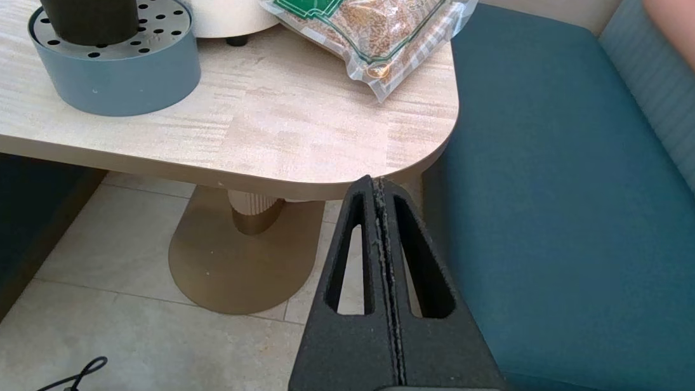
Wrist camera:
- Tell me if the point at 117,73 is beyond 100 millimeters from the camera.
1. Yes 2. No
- 1.
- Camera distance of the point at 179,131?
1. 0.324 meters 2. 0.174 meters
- 1.
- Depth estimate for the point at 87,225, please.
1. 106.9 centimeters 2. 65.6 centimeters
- 1.
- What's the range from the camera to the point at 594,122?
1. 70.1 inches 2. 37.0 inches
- 2.
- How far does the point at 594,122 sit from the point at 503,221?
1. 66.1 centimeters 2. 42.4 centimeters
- 2.
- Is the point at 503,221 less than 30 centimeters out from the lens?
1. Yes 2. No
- 2.
